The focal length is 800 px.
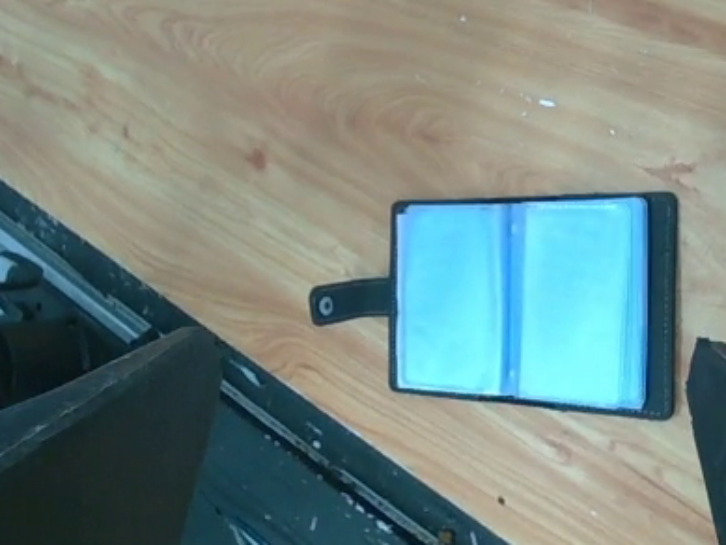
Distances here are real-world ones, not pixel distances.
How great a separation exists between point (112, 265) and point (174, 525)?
48.8cm

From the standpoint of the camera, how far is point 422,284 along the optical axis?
1.403 ft

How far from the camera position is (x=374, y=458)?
462 millimetres

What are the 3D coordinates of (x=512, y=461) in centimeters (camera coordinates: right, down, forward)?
(7.7, 9.6, 40.3)

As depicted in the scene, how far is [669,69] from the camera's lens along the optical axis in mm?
351

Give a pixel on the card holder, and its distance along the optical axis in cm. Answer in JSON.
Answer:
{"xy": [530, 299], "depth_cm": 38.6}

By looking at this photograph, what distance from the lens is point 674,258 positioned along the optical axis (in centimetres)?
34.8

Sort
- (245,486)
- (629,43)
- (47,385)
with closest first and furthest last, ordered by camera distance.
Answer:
(629,43) < (245,486) < (47,385)

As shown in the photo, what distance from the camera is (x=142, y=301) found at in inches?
22.84

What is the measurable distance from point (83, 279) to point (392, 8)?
319 millimetres

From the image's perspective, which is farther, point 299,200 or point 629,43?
point 299,200

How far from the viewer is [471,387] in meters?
0.408

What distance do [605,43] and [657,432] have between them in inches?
7.30

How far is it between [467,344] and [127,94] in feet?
1.073

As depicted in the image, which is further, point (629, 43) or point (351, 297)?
point (351, 297)

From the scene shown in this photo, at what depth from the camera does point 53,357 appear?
57.3 cm

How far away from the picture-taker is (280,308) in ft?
1.642

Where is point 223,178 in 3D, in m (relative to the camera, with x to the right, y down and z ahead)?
(-0.087, -0.061, 0.531)
